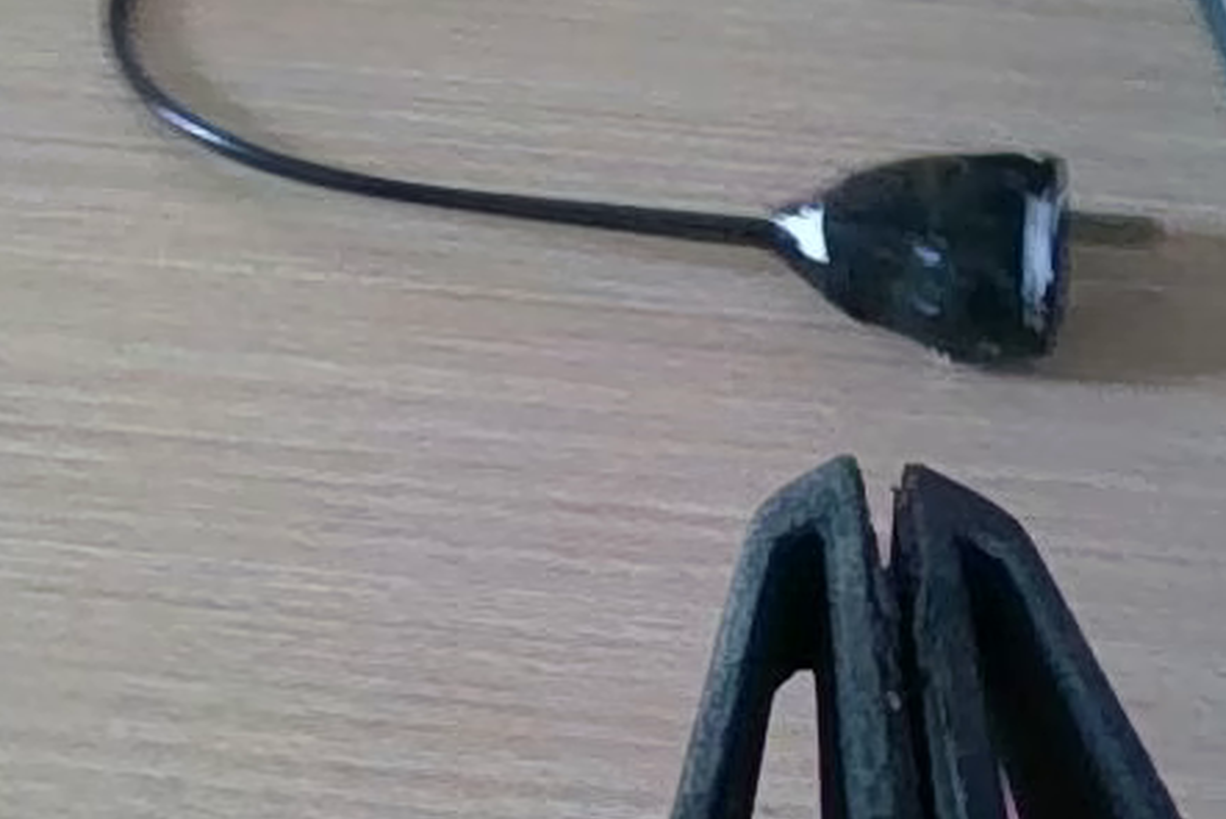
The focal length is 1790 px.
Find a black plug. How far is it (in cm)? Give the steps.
Pixel: (927, 242)
Edge pixels: (791, 258), (1063, 258)
Span in the image = 1063 - 791 = 272 px
Physical span ≈ 4.0 cm
Distance from the camera = focal length · physical span / span in the image = 1790 · 4.0 / 272 = 26.3 cm
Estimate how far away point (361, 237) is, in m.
0.283
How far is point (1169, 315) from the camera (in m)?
0.275
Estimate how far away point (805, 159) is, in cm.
29.5
